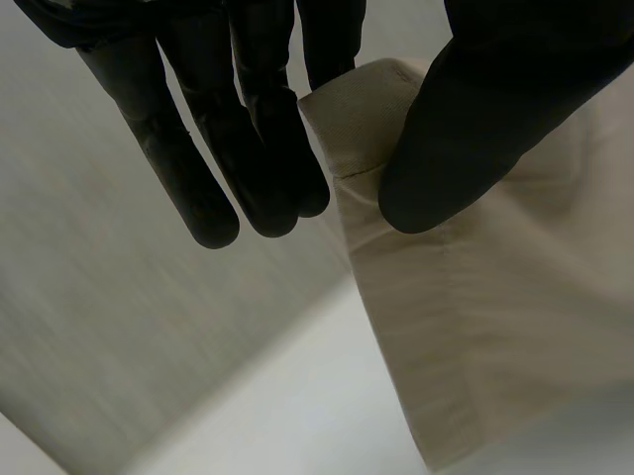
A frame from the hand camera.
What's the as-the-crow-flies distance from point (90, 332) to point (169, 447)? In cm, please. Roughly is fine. 23 centimetres
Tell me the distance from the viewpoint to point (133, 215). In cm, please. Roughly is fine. 62 centimetres
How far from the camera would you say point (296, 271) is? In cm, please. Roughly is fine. 71 centimetres
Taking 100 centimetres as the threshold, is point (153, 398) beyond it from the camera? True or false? false
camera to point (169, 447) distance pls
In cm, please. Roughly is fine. 64 centimetres
